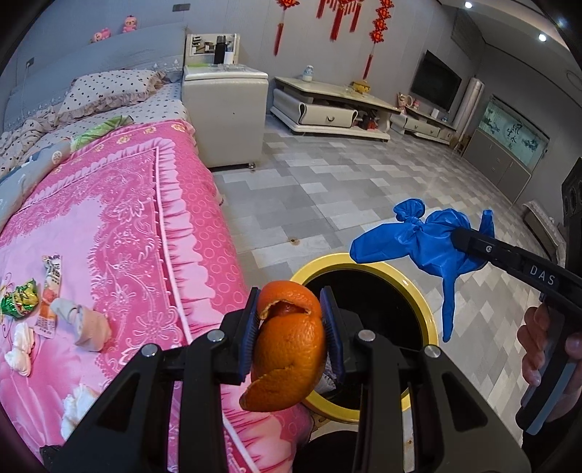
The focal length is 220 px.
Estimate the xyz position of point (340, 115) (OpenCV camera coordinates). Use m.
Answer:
(0.456, -1.135, 1.850)

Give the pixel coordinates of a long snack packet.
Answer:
[51,291]

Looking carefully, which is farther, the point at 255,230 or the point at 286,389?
the point at 255,230

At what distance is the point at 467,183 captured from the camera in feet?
7.527

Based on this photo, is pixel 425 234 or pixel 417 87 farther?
pixel 417 87

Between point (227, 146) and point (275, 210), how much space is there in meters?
0.482

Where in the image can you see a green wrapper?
(20, 300)

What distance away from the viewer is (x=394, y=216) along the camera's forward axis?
1.299 meters

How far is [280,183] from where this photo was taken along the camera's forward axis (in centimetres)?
129.9

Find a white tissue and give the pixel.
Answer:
(20,349)

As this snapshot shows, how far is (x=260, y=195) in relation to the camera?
118.8 cm

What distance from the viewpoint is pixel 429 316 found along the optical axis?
0.314 meters

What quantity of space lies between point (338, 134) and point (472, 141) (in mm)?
3408

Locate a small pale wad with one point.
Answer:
[87, 324]

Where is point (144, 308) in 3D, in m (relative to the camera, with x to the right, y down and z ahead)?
(-0.163, 0.080, 0.198)

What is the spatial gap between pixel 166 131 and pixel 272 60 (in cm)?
198.6

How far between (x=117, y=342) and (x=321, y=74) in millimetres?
2790

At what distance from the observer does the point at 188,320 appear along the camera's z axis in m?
0.202

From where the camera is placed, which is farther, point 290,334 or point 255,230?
point 255,230

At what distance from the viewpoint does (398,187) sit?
1586mm

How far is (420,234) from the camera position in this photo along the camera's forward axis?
16.1 cm

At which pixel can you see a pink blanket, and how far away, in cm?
[120, 233], 26.0 cm
